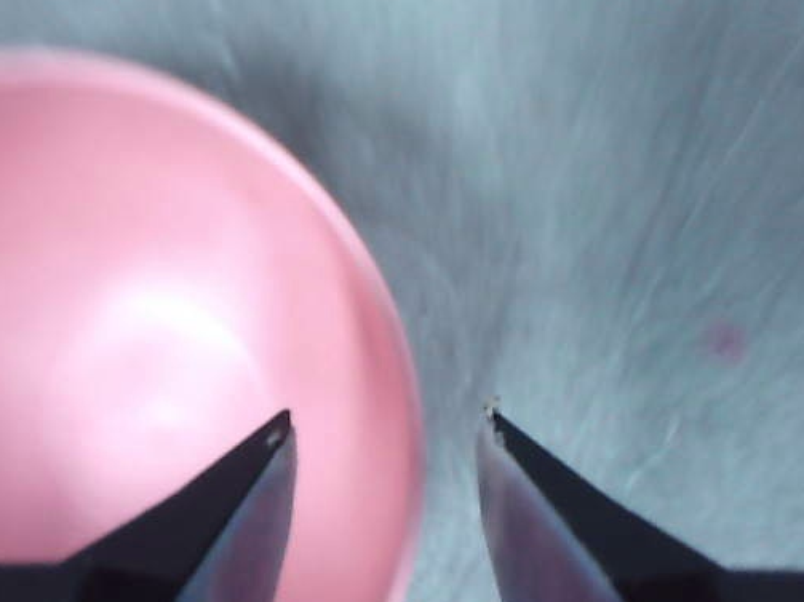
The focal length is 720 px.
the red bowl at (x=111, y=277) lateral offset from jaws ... 0.077 m left
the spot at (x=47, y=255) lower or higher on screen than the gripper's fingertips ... higher
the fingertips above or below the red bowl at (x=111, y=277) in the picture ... below
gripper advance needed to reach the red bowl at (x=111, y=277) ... 0.081 m
